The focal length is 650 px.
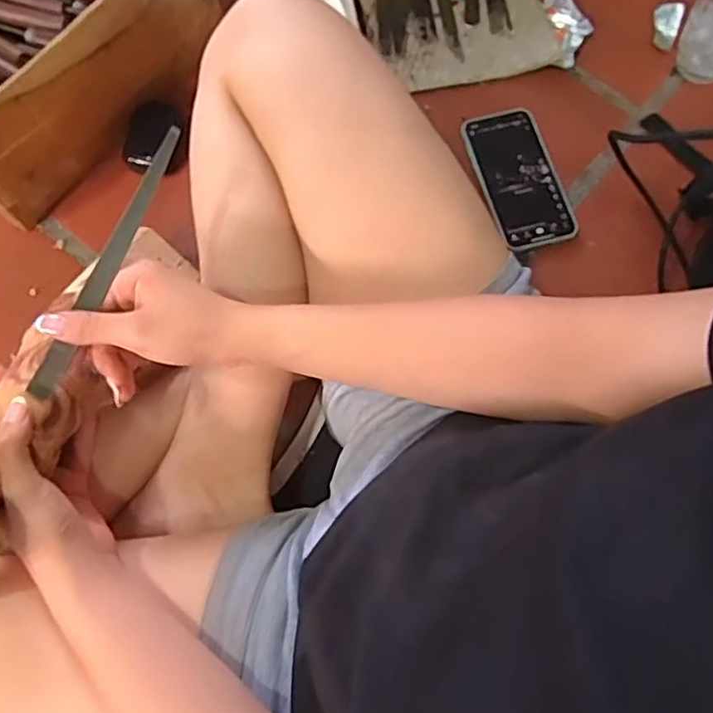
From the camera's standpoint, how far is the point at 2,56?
662 millimetres

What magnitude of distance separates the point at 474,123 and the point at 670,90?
9.38 inches

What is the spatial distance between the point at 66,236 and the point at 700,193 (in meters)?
0.639

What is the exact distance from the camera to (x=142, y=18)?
24.35 inches

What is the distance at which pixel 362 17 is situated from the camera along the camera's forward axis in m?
0.752

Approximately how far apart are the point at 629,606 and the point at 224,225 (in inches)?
14.74

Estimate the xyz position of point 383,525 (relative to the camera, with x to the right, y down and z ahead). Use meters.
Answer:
(0.015, 0.096, 0.370)

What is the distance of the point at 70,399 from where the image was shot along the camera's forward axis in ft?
1.452

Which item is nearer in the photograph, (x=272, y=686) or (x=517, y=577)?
(x=517, y=577)

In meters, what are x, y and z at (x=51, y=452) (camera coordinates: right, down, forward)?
(-0.200, 0.063, 0.434)

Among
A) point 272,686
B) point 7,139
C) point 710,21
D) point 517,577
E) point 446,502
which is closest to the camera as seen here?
point 517,577

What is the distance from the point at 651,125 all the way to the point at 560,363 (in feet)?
1.565

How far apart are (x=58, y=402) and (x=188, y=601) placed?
0.516ft

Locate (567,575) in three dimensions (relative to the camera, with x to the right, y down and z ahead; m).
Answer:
(0.086, 0.089, 0.264)

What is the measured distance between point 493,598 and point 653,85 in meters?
0.690

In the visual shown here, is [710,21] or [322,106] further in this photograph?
[710,21]

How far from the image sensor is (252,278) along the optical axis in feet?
1.644

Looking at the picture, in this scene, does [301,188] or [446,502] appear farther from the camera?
[301,188]

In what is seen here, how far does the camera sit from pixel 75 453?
49.5 cm

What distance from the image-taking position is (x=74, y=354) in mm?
427

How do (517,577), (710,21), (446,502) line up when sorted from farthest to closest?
1. (710,21)
2. (446,502)
3. (517,577)

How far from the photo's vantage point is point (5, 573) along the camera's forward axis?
0.440m

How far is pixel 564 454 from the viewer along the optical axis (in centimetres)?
31.9
